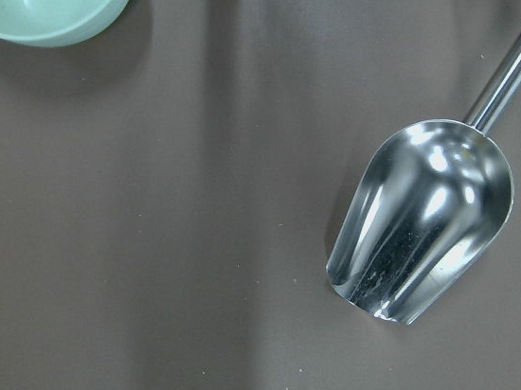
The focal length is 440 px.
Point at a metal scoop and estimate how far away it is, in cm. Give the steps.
Location: (432, 201)
Edges: (411, 126), (513, 198)
Size in the image = √((513 − 411)² + (198 − 126)²) = 125 px
Real size ≈ 8.1 cm
Depth = focal length × real size / size in the image = 440 × 8.1 / 125 = 28.5 cm
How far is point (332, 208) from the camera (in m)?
0.329
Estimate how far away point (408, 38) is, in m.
0.342
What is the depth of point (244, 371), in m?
0.317
